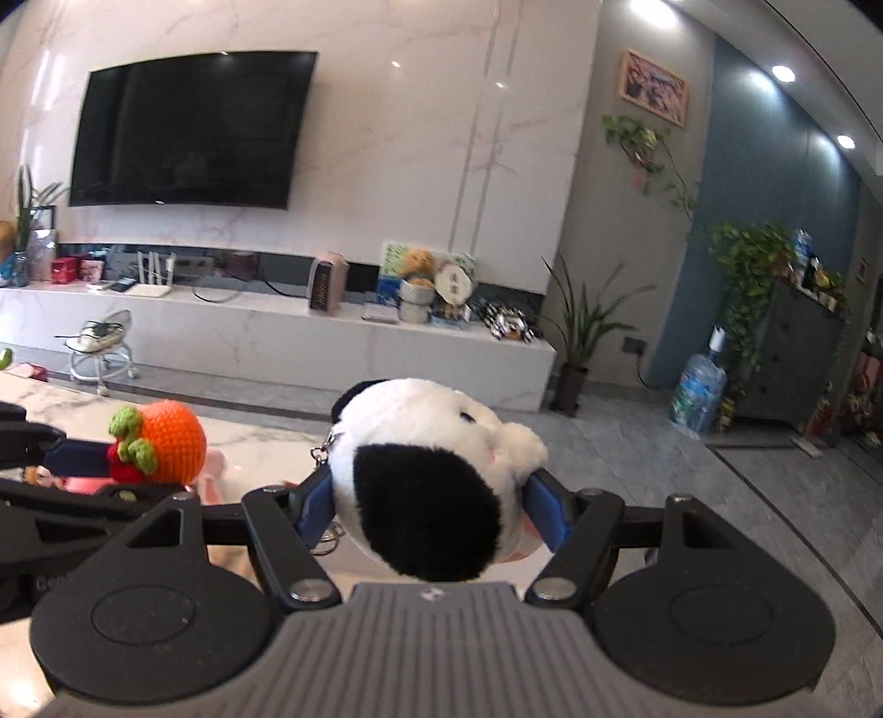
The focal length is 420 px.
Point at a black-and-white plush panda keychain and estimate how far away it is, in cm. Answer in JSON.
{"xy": [431, 475], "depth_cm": 10.6}
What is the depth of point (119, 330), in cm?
126.8
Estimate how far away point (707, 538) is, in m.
0.070
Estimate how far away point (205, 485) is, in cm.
39.3
